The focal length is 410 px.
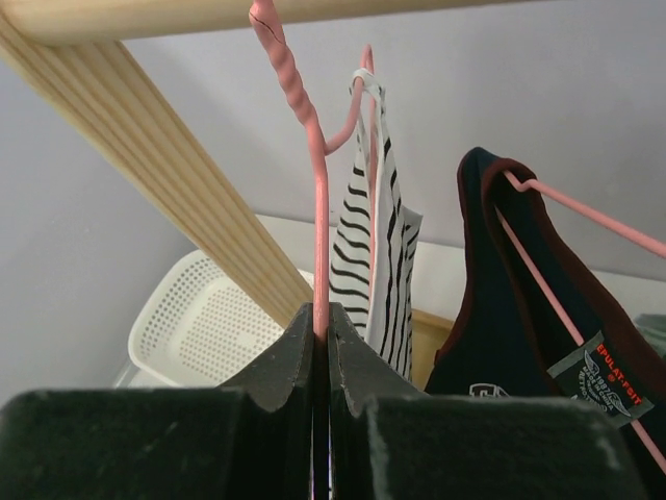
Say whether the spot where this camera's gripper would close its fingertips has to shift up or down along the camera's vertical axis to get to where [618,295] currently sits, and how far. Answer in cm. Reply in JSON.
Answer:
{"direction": "down", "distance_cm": 3.8}

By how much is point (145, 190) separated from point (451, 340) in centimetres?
30.3

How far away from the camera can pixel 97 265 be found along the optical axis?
776mm

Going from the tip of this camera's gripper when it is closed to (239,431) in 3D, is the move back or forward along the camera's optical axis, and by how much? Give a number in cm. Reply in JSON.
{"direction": "back", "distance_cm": 11.7}

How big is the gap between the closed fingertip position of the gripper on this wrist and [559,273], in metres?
0.152

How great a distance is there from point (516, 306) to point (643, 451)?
0.353 feet

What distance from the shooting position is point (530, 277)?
0.256 m

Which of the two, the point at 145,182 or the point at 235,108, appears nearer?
the point at 145,182

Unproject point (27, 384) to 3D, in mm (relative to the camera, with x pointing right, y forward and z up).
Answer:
(-542, 715, -233)

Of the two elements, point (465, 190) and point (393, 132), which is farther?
point (393, 132)

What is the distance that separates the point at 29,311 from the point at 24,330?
33mm

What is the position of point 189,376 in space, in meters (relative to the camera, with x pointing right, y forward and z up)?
(-0.251, 0.712, -0.216)

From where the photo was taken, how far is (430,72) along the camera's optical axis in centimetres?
44.0

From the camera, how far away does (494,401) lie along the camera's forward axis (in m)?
0.034

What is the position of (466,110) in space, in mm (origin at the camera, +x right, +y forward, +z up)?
(152, 462, 162)

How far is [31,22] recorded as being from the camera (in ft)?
0.537

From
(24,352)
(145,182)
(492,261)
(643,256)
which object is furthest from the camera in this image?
(24,352)

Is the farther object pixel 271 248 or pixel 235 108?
pixel 235 108

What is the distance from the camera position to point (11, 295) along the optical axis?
667 millimetres

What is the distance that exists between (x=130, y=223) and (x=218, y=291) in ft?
0.733

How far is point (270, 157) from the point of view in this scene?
28.21 inches

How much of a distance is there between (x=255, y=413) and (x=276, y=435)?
0.038 feet

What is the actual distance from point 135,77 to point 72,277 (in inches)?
26.01

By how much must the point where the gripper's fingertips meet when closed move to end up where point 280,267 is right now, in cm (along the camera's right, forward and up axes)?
(-4.3, 21.2, 0.8)

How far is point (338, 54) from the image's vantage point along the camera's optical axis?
0.473 meters

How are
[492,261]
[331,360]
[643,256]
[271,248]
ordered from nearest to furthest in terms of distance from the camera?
[331,360], [492,261], [271,248], [643,256]

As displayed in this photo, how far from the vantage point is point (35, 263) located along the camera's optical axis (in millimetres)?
687
